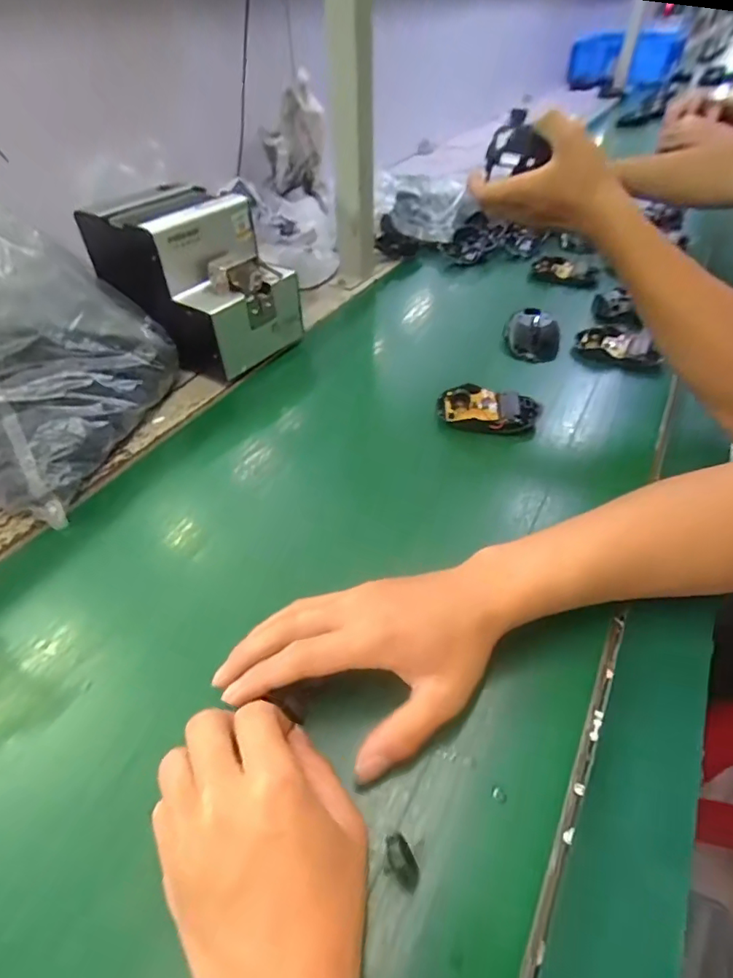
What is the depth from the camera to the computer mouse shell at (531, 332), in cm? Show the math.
Edges: (503, 335), (560, 335)
Physical size across the line of sight ≈ 6.6 cm
Size in the image = 560 - 503 = 57 px
Focal length ≈ 510 px
Depth = focal length * physical size / size in the image = 510 * 6.6 / 57 = 59.1 cm
